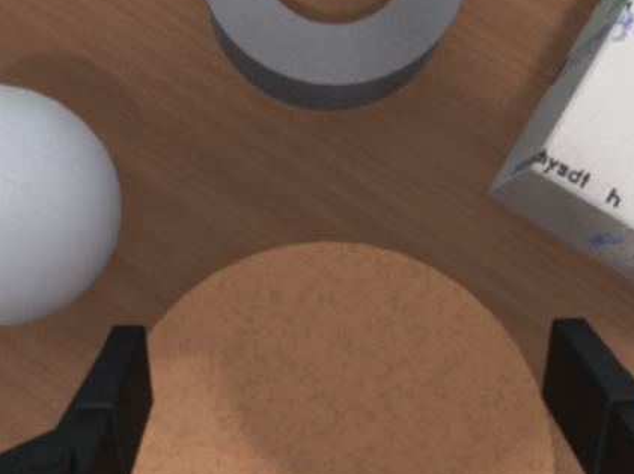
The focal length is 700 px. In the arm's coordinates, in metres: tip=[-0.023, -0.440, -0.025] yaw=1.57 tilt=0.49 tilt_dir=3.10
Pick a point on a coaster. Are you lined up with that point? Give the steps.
Coaster: pixel (338, 398)
Going straight down, the gripper lands at: (338, 355)
Offset right in the image ≈ -0.001 m
Offset up in the image ≈ -0.009 m
Image right, in the arm's axes = (cos(yaw), sin(yaw)) = (cos(1.57), sin(1.57)) = (0.001, 1.000)
Image up, in the arm's axes = (-sin(yaw), cos(yaw)) = (-1.000, 0.001)
Move = offset right × image right + offset up × image up = -0.001 × (0.001, 1.000) + (-0.009) × (-1.000, 0.001) = (0.009, -0.001) m
Goal = tip + move = (-0.023, -0.440) + (0.009, -0.001) = (-0.014, -0.441) m
Length of the move = √(0.009² + (-0.001)²) = 0.009 m
Lined up (within 0.02 m)? 0.009 < 0.02, so yes
